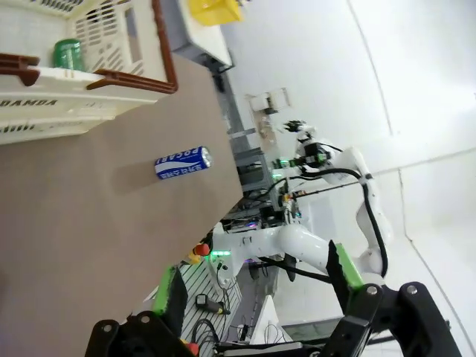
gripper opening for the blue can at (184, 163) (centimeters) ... 4.9
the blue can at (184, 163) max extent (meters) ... 0.139
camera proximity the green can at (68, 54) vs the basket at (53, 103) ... basket
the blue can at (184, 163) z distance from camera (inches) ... 23.2
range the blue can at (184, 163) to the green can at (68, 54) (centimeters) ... 33.5
